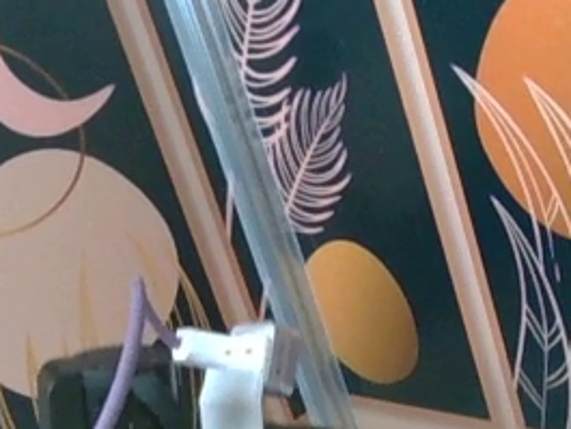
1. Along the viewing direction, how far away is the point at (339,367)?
It's roughly 103.5 centimetres from the lens.
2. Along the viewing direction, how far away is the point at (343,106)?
It's roughly 86.3 centimetres from the lens.
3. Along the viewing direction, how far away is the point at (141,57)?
It's roughly 92.2 centimetres from the lens.
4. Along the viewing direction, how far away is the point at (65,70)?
It's roughly 86.7 centimetres from the lens.
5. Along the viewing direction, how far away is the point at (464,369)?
It's roughly 87.3 centimetres from the lens.
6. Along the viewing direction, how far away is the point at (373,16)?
It's roughly 79.0 centimetres from the lens.
